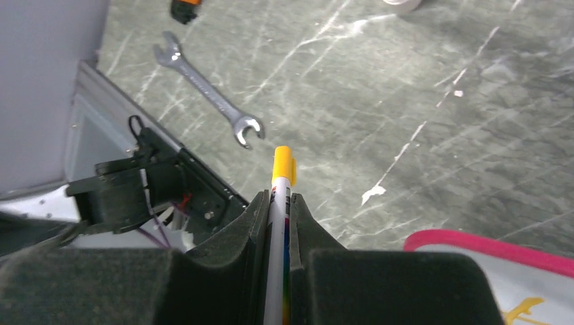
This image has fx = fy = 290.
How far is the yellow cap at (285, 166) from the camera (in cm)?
17.7
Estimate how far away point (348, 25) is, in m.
0.310
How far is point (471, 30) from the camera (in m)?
0.262
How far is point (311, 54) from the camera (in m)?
0.334
